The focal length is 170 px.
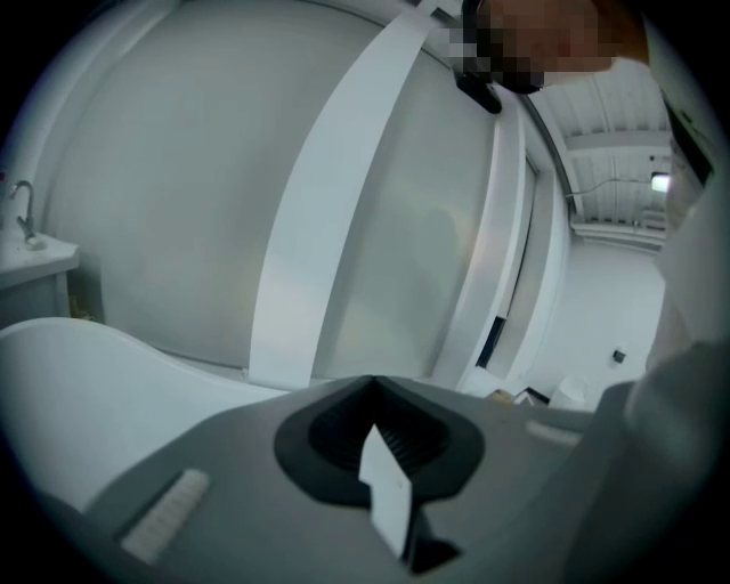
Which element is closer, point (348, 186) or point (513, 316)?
point (348, 186)

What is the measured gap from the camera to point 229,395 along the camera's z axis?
400mm

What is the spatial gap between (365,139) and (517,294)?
1861mm

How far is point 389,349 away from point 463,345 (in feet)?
1.593

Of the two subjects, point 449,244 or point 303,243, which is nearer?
point 303,243

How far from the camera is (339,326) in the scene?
740mm

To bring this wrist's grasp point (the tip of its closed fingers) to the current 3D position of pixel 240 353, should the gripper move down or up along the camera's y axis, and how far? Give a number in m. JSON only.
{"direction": "down", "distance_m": 0.195}

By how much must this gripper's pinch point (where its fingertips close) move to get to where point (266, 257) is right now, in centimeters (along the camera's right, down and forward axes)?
(-28.8, -14.8, 31.0)

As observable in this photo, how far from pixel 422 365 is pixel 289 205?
1.096 m

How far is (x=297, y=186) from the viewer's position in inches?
16.02

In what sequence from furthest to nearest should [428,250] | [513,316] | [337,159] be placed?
[513,316] > [428,250] > [337,159]

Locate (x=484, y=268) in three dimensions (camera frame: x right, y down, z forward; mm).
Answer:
(705, -146, 940)

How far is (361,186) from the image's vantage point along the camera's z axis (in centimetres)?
47.5

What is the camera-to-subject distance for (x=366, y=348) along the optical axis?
32.49 inches

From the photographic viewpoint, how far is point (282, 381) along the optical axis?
51.4 centimetres

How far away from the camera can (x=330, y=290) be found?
514 mm

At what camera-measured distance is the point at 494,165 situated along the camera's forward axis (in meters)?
0.898

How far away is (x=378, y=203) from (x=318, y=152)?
13.08 inches

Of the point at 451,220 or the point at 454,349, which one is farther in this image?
the point at 454,349

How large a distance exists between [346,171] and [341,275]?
15.06 inches

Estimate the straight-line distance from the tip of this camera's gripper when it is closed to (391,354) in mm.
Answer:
849

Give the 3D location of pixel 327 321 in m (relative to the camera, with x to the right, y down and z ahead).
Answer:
(-0.177, 0.123, 0.713)

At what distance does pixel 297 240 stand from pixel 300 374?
44.1 cm

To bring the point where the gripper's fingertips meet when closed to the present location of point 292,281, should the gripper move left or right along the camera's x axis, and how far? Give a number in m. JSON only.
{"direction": "left", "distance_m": 0.227}

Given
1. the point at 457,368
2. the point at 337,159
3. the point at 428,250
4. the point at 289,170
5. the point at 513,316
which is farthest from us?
the point at 513,316

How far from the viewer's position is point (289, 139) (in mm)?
477

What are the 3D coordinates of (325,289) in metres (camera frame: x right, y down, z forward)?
(-0.132, -0.009, 0.508)
